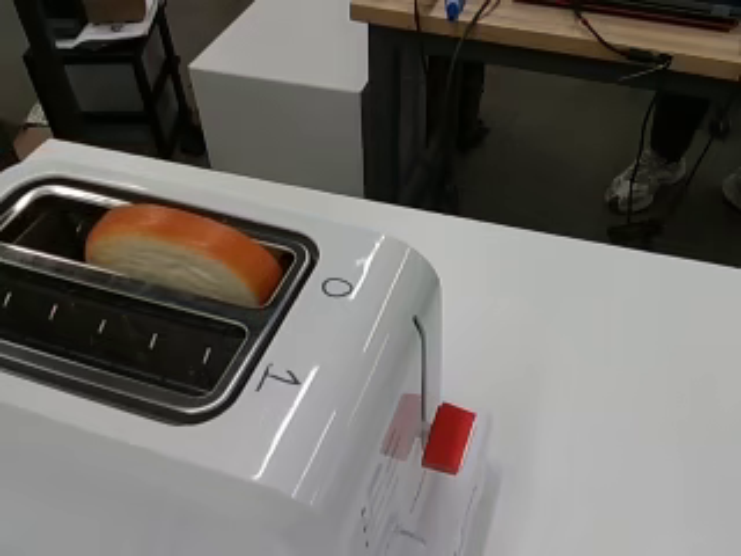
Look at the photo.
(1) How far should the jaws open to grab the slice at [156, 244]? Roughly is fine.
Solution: 33 millimetres
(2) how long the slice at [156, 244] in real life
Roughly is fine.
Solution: 91 millimetres
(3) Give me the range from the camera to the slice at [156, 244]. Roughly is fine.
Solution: 307 millimetres
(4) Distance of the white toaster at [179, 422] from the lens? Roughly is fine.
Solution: 252 millimetres
